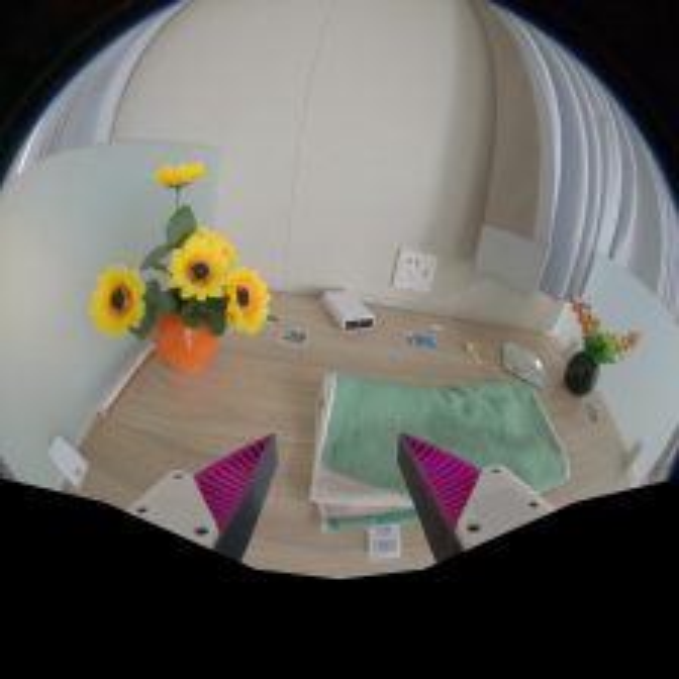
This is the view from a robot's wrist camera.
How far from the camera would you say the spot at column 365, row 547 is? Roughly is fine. Approximately 18 cm
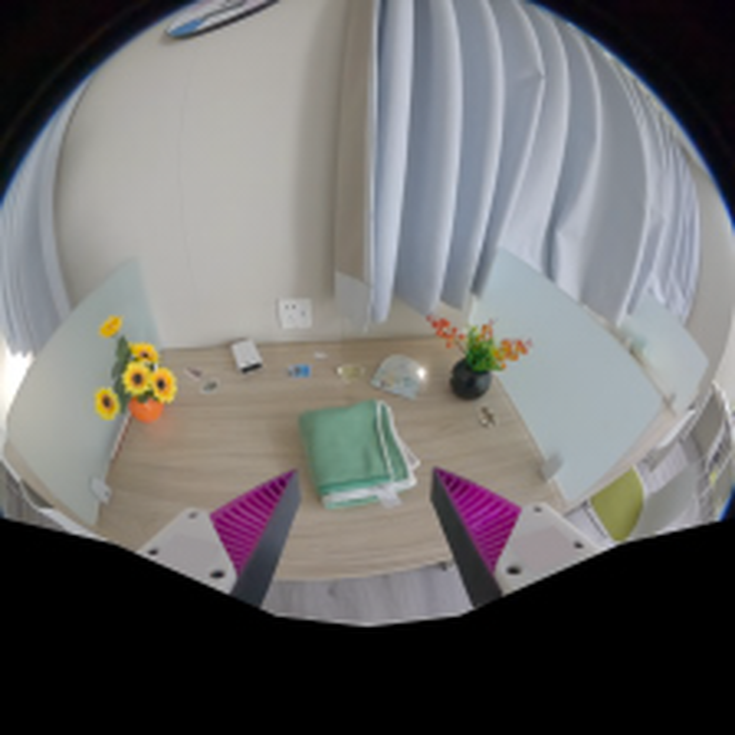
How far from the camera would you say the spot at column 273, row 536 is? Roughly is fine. Approximately 10 cm
